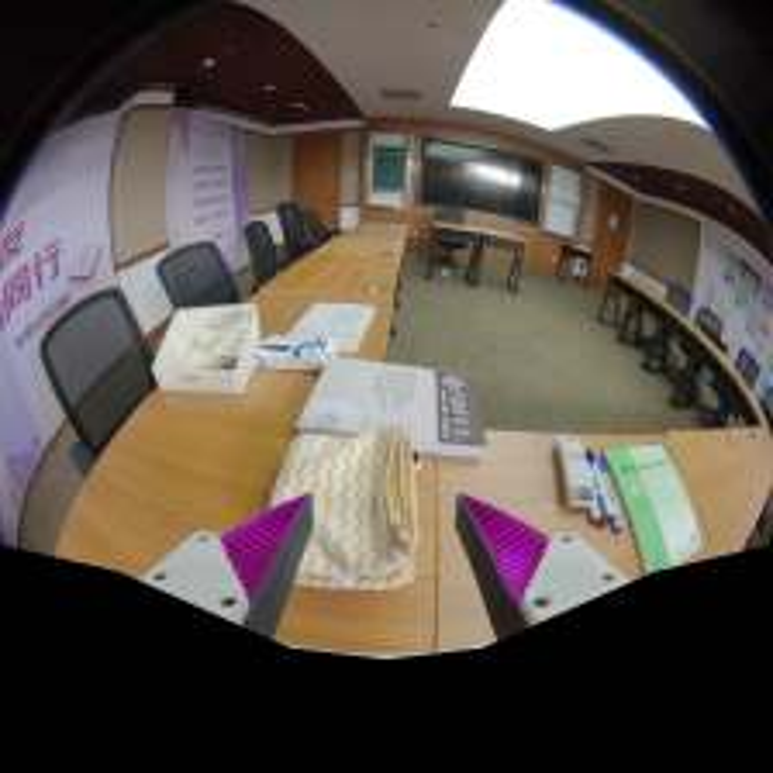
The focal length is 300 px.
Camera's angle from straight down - 54 degrees
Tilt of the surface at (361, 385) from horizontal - 1 degree
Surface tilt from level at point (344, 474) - 10 degrees
